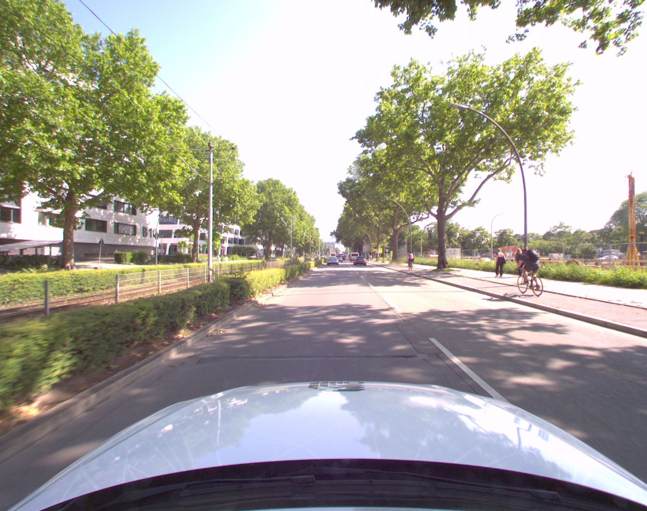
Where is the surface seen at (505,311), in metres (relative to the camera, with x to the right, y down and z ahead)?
(5.00, 1.52, 9.18)

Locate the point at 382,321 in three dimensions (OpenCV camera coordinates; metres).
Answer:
(1.38, 1.51, 7.81)

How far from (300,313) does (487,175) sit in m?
31.6

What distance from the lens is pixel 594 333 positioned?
6694mm

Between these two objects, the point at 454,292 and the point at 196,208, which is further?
the point at 196,208

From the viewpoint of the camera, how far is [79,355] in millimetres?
3905

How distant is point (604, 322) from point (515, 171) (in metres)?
27.9

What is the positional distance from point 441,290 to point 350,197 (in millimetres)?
39767

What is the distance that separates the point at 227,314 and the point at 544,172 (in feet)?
101

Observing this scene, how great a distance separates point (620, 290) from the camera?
485 inches

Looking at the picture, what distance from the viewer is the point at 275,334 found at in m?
6.81

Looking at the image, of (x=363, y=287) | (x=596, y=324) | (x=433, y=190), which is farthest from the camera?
(x=433, y=190)

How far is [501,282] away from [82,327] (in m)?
17.2

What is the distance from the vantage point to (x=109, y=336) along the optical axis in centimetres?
432

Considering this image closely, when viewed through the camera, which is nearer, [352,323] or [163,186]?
[352,323]

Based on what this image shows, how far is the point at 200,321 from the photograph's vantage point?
24.4ft

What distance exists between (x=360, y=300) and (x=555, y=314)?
5617mm

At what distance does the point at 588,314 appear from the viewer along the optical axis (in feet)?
27.2

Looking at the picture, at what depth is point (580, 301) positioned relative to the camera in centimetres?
1026

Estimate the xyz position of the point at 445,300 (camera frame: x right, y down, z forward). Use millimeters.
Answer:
(4179, 1529, 11514)

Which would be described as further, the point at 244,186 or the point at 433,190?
the point at 244,186

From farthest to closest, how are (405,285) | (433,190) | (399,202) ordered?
(399,202) > (433,190) > (405,285)

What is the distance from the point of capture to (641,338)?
6237 mm
